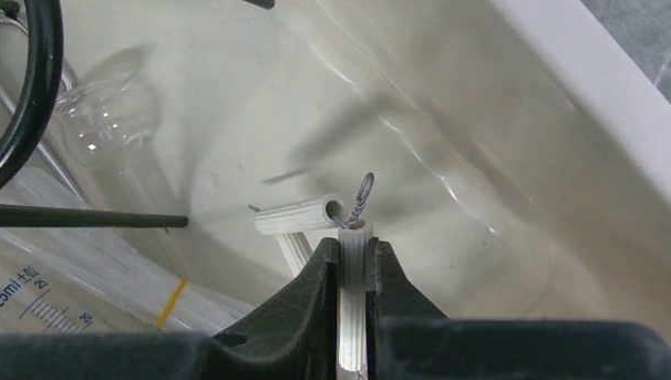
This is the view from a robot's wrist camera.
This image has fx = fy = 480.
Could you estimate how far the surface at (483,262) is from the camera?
21.7 centimetres
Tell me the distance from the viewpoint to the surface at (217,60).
21.8 centimetres
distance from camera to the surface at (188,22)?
21.7 centimetres
